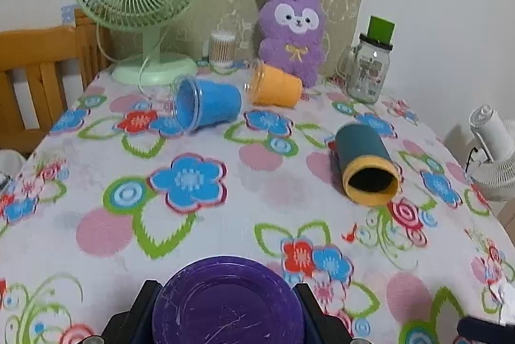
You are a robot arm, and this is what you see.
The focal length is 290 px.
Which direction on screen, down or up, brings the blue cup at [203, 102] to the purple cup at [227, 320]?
Down
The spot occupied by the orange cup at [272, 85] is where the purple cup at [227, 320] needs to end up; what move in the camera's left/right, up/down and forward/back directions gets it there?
7.4 cm to the right, 22.8 cm up and 32.1 cm forward
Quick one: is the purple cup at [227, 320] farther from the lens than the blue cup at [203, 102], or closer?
Closer
